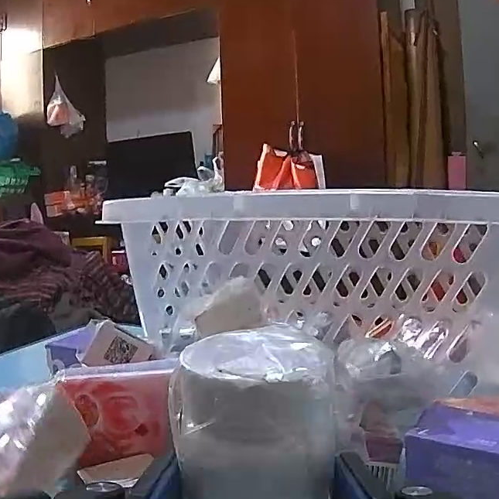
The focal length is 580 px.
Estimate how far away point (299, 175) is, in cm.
245.2
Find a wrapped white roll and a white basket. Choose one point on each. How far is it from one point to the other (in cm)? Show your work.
Wrapped white roll: at (254, 452), depth ≈ 12.4 cm
White basket: at (343, 267), depth ≈ 30.0 cm
Offset across the image ≈ 7.4 cm
Depth offset = 30.0 - 12.4 = 17.6 cm
Total distance = √(offset across the image² + depth offset²) = √(7.4² + 17.6²) = 19.1 cm
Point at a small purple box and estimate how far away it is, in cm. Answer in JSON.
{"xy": [471, 456], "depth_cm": 20.1}
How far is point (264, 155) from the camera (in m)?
2.518
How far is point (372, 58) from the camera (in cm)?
226.6
